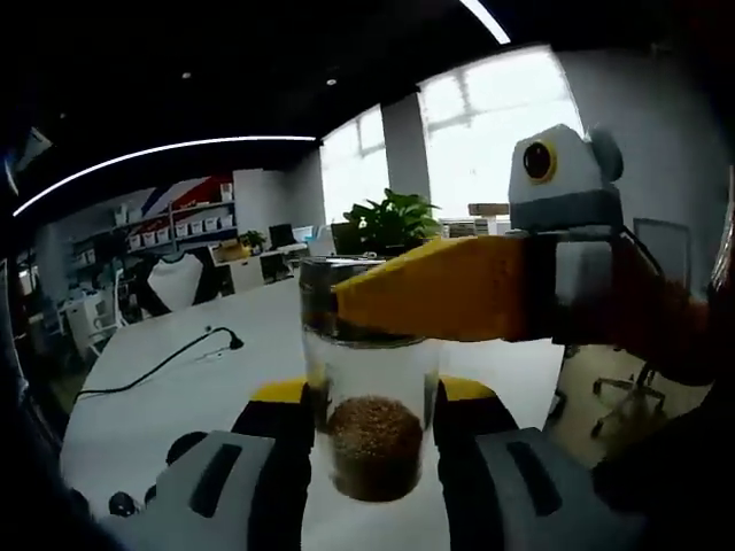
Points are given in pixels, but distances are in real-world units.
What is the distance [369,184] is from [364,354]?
3571 millimetres

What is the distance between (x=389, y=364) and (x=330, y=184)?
14.465ft

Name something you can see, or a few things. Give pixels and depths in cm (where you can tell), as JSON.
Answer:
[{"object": "wide white table", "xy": [172, 390]}, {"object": "black cable", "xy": [161, 365]}, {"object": "leafy plant", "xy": [385, 220], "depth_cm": 91.2}, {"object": "seasoning bottle", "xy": [370, 396], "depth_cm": 7.8}]

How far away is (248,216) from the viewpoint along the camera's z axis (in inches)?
178.29

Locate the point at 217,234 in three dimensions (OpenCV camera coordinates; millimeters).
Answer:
(-3189, -780, 4104)

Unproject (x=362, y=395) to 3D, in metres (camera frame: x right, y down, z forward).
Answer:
(-0.005, 0.043, 0.078)

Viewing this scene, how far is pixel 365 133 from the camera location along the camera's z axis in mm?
3185

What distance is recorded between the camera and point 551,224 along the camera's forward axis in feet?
0.37

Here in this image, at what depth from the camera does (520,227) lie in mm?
138

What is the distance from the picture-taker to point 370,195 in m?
3.41

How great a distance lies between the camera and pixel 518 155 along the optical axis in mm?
124

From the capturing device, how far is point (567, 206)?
9.8cm

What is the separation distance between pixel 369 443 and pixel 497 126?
2.62 meters

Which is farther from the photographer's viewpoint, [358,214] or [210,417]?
[358,214]

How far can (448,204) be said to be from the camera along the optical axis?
2528mm

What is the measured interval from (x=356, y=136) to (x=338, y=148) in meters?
0.51

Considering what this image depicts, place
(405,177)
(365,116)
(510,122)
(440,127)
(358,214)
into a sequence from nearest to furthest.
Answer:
(358,214) → (510,122) → (440,127) → (405,177) → (365,116)

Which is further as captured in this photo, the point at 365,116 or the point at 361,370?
the point at 365,116
